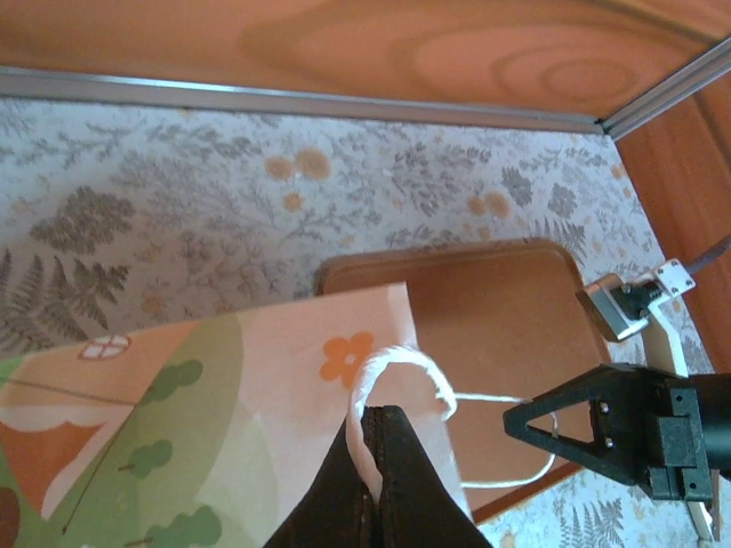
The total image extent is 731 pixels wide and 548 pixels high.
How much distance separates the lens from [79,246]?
350 mm

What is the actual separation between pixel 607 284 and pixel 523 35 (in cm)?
40.6

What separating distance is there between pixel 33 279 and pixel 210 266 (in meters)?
0.13

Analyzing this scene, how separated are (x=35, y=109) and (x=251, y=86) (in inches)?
8.05

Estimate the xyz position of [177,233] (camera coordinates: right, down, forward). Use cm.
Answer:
(-16.5, -3.4, 38.8)

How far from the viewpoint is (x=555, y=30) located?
557 millimetres

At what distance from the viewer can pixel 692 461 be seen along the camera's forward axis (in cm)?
23.6

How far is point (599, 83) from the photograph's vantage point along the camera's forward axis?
71.0cm

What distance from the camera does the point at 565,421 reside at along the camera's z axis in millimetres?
493

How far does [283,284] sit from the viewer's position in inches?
16.46

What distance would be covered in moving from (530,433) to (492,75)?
19.53 inches

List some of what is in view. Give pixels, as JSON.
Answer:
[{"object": "string handle", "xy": [396, 353]}]

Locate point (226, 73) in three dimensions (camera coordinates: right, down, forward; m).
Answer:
(-0.146, -0.209, 0.463)

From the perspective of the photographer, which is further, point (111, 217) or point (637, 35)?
point (637, 35)

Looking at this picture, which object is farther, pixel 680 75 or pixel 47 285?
pixel 680 75

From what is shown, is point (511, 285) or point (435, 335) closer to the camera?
point (435, 335)

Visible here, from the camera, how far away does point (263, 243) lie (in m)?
0.42

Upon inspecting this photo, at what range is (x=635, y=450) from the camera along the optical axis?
263mm
